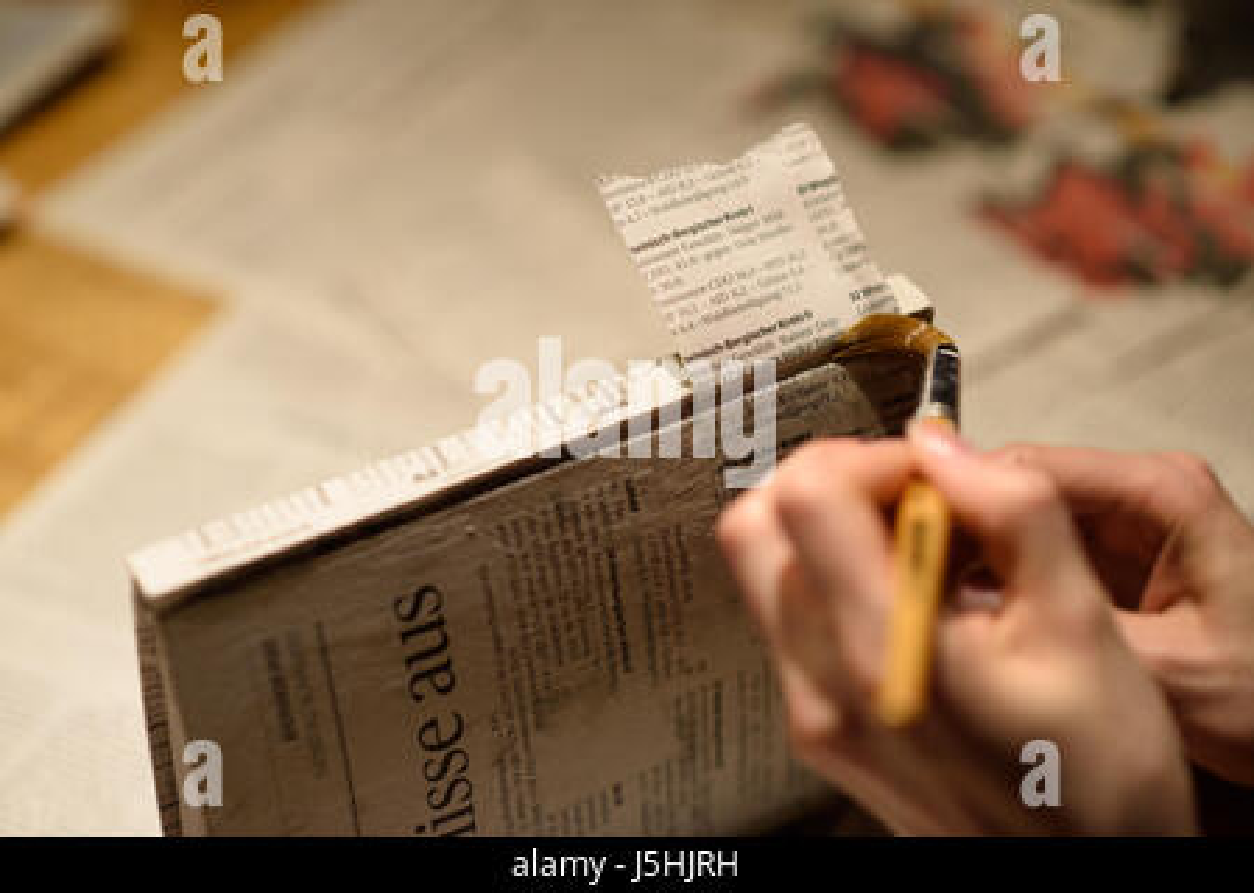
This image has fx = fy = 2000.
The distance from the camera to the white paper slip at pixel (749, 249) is 0.418 m.
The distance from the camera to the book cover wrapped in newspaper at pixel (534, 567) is 0.413 m.
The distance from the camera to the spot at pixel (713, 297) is 0.415 m.
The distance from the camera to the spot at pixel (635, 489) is 0.415 m.
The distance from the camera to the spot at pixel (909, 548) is 0.336 m.
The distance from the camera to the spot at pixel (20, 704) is 0.534 m.
